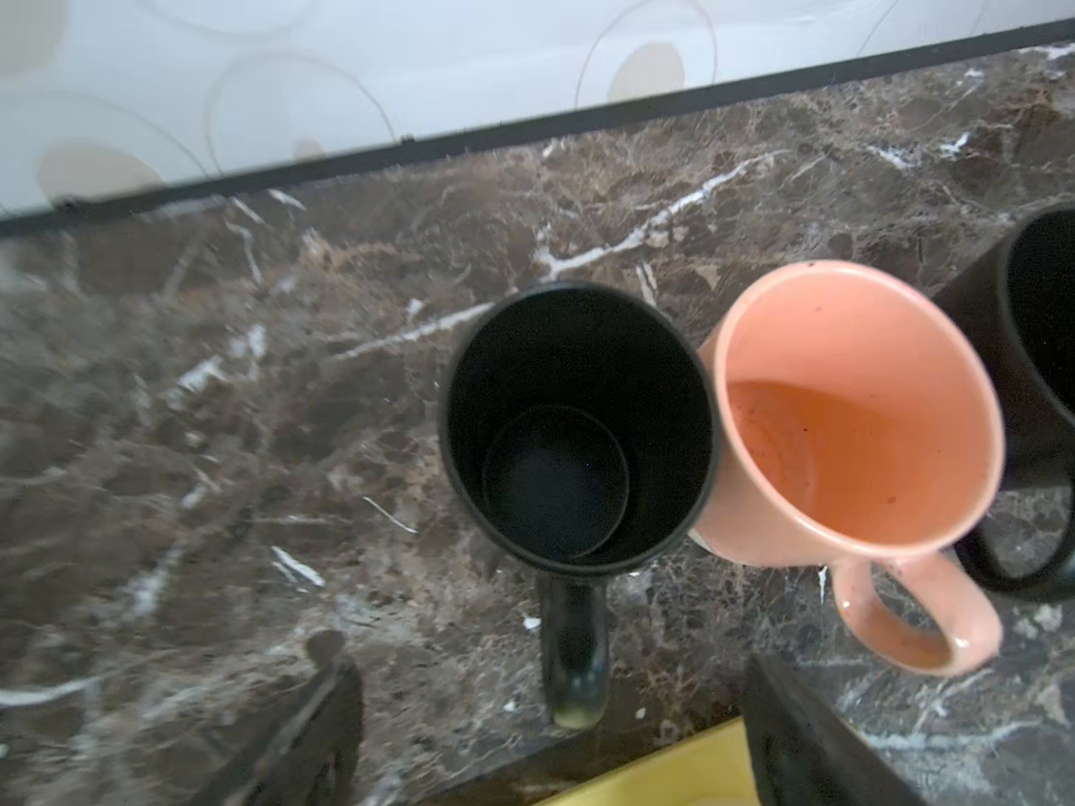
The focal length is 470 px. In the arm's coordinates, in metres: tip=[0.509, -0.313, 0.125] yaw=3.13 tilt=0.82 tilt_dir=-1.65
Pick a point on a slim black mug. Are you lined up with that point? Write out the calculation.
Slim black mug: at (579, 429)
Spot straight below the gripper: (538, 667)
Error right in the image ≈ 0.022 m
Error up in the image ≈ 0.089 m
Image right, in the arm's axes = (cos(yaw), sin(yaw)) = (cos(3.13), sin(3.13)) = (-1.000, 0.012)
Image up, in the arm's axes = (-sin(yaw), cos(yaw)) = (-0.012, -1.000)
Move = error right × image right + error up × image up = 0.022 × (-1.000, 0.012) + 0.089 × (-0.012, -1.000) = (-0.023, -0.089) m
Target = tip + move = (0.509, -0.313) + (-0.023, -0.089) = (0.486, -0.402) m
Distance to move = √((-0.023)² + (-0.089)²) = 0.092 m
Lined up (within 0.02 m)? 0.092 ≥ 0.02, so no
